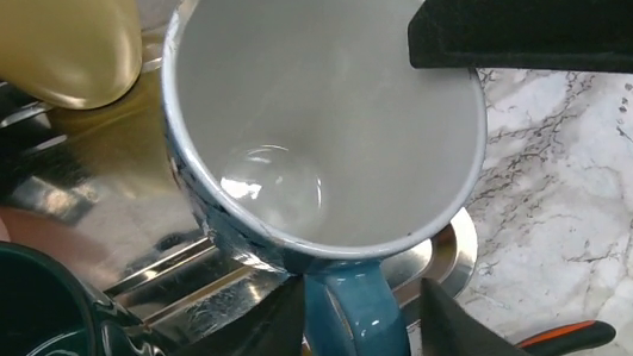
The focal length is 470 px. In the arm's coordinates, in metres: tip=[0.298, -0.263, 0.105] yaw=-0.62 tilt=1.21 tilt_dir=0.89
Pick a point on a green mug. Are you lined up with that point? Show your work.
Green mug: pixel (60, 325)
Going straight down, the gripper lands at: (361, 288)
Offset right in the picture ≈ -0.119 m
Offset up in the picture ≈ -0.006 m
Picture right, in the arm's axes = (cos(yaw), sin(yaw)) = (cos(-0.62), sin(-0.62)) = (0.814, -0.581)
Picture up, in the arm's axes = (-sin(yaw), cos(yaw)) = (0.581, 0.814)
Move = offset right × picture right + offset up × picture up = -0.119 × (0.814, -0.581) + (-0.006) × (0.581, 0.814) = (-0.100, 0.064) m
Target = tip + move = (0.298, -0.263) + (-0.100, 0.064) = (0.198, -0.199) m
Distance to move = √((-0.100)² + 0.064²) = 0.119 m
Lined up (within 0.02 m)? 0.119 ≥ 0.02, so no
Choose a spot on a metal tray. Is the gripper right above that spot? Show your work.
Metal tray: pixel (88, 194)
Going straight down, the gripper lands at: (361, 288)
Offset right in the picture ≈ -0.129 m
Offset up in the picture ≈ 0.062 m
Picture right, in the arm's axes = (cos(yaw), sin(yaw)) = (cos(-0.62), sin(-0.62)) = (0.814, -0.581)
Picture up, in the arm's axes = (-sin(yaw), cos(yaw)) = (0.581, 0.814)
Move = offset right × picture right + offset up × picture up = -0.129 × (0.814, -0.581) + 0.062 × (0.581, 0.814) = (-0.069, 0.125) m
Target = tip + move = (0.298, -0.263) + (-0.069, 0.125) = (0.229, -0.138) m
Distance to move = √((-0.069)² + 0.125²) = 0.143 m
Lined up (within 0.02 m)? 0.143 ≥ 0.02, so no
